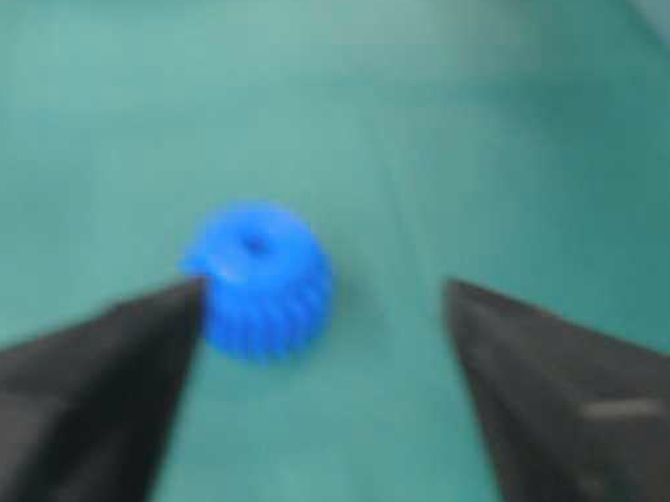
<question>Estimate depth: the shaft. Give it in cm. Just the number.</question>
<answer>No shaft in this image.</answer>
<question>Quick sanity check: the gear more than 20 centimetres out from the camera? Yes or no?</question>
<answer>Yes.</answer>
